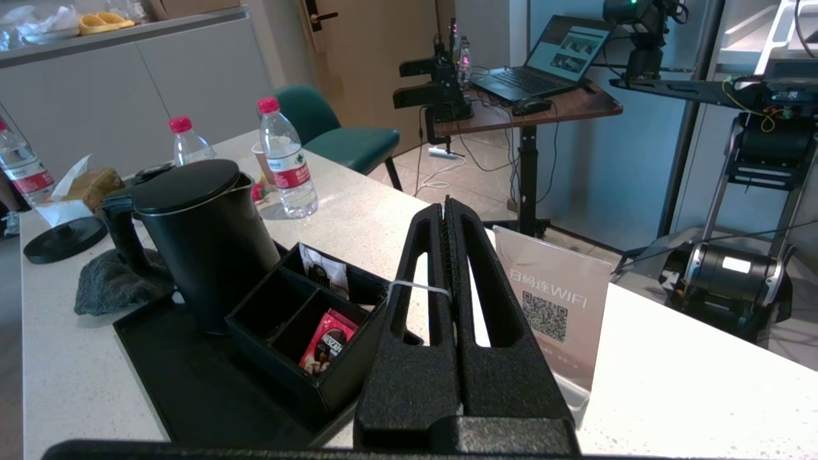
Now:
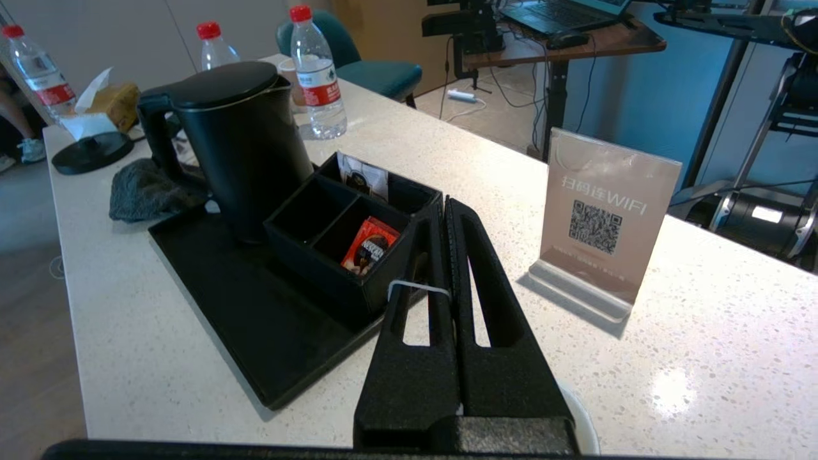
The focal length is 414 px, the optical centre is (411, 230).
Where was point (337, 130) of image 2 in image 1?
[308, 208]
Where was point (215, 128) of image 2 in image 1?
[177, 229]
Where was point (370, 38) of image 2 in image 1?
[351, 104]
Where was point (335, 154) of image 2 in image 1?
[298, 244]
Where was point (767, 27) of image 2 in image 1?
[711, 91]
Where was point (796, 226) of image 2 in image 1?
[765, 275]
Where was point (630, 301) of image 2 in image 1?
[587, 388]
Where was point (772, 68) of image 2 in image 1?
[723, 126]
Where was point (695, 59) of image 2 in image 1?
[654, 117]
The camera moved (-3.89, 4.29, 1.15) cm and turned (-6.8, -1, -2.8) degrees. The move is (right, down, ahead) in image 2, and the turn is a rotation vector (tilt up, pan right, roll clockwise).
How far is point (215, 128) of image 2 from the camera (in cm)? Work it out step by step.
Same point in image 1: (177, 229)
Lens distortion: small
Corrected for the turn = (177, 229) rotated by (6.8, 1, 2.8) degrees = (186, 169)
Disparity in y = 169 − 128 = 41 px
Pixels from centre = 169 − 230 = -61 px
Depth = (focal length × move down − pixels from centre × move ahead) ÷ disparity = (414 × 4.29 − (-61) × 1.15) ÷ 41 = (1776.06 − (-70.15)) ÷ 41 = 1846.21 ÷ 41 = 45.0 cm
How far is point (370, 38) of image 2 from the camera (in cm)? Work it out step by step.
Same point in image 1: (351, 104)
Lens distortion: small
Corrected for the turn = (351, 104) rotated by (6.8, 1, 2.8) degrees = (364, 46)
Disparity in y = 46 − 38 = 8 px, too small to triangulate
Depth by eye ≈ 248.2 cm
